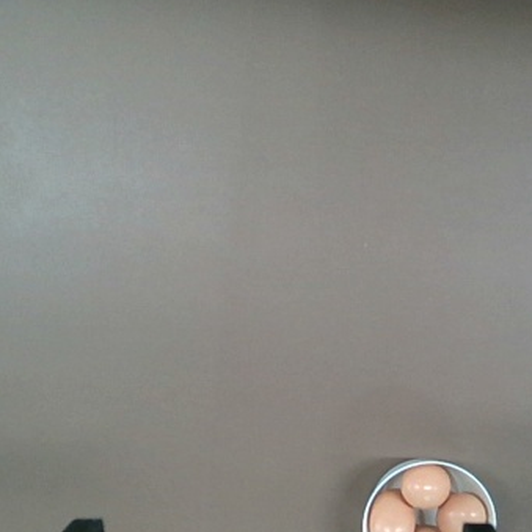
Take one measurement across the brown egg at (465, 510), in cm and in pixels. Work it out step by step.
True span ≈ 4.4 cm
Endpoints: (440, 528), (480, 500)
Apparent span = √((480 - 440)² + (528 - 500)²) = 49 px
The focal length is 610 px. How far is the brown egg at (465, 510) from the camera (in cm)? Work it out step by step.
Depth = focal length · true span / apparent span = 610 · 4.4 / 49 = 54.8 cm
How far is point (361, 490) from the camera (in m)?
0.573
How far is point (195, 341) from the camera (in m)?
0.561
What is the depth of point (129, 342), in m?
0.560
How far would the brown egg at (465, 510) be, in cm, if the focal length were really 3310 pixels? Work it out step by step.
Depth = focal length · true span / apparent span = 3310 · 4.4 / 49 = 297.2 cm
